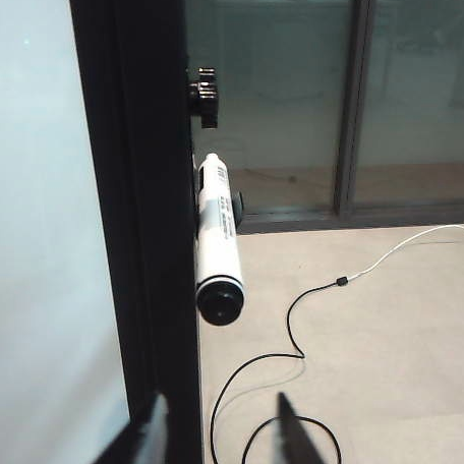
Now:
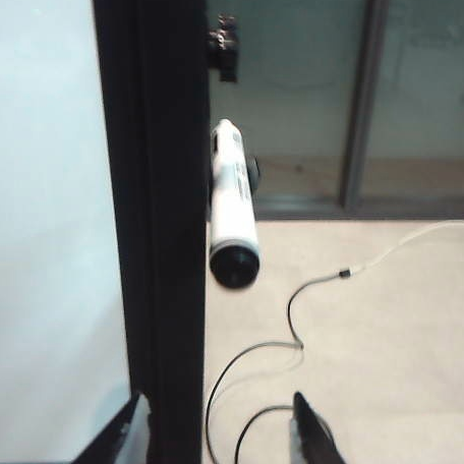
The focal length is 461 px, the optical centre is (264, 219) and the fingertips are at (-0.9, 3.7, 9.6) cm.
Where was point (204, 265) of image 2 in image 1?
[193, 295]
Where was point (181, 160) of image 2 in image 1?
[168, 202]
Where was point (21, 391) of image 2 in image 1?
[24, 415]
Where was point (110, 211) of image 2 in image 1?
[102, 244]
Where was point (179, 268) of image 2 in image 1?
[171, 298]
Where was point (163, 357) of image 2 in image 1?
[160, 382]
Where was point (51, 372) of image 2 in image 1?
[52, 396]
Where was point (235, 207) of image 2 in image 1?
[220, 245]
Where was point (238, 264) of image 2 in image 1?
[223, 300]
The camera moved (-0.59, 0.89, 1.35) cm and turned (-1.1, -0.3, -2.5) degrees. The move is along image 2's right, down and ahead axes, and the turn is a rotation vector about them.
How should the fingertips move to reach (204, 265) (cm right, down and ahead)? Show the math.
Same point in image 1: (193, 295)
Lens distortion: small
With the camera's turn undone = (193, 295) rotated by (1.1, 0.3, 2.5) degrees = (193, 283)
Disparity in y = 283 - 265 = 18 px
Pixels from centre = 283 - 219 = 64 px
Depth = (focal length · move down - pixels from centre · move ahead) / disparity = (461 · 0.89 - 64 · 1.35) / 18 = (410.29 - 86.4) / 18 = 323.89 / 18 = 18.0 cm
Right of the camera = (x - centre x) · depth / focal length = (204 - 264) · 18.0 / 461 = -2.3 cm
Down from the camera = (y - centre y) · depth / focal length = (265 - 219) · 18.0 / 461 = 1.8 cm
From the fingertips = (right, down, depth) - fingertips = (-2.3, 1.8, 18.0) - (-0.9, 3.7, 9.6) = (-1.4, -1.9, 8.4) cm
Is that point where the fingertips would close? no
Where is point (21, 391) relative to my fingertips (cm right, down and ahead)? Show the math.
Same point in image 1: (24, 415)
Lens distortion: small
With the camera's turn undone = (24, 415) rotated by (1.1, 0.3, 2.5) degrees = (21, 394)
Disparity in y = 394 - 391 = 3 px, too small to triangulate
Depth ≈ 23.4 cm
Right of the camera = (x - centre x) · depth / focal length = (21 - 264) · 23.4 / 461 = -12.3 cm
Down from the camera = (y - centre y) · depth / focal length = (391 - 219) · 23.4 / 461 = 8.7 cm
From the fingertips = (right, down, depth) - fingertips = (-12.3, 8.7, 23.4) - (-0.9, 3.7, 9.6) = (-11.4, 5.0, 13.8) cm
Is that point where the fingertips would close? no
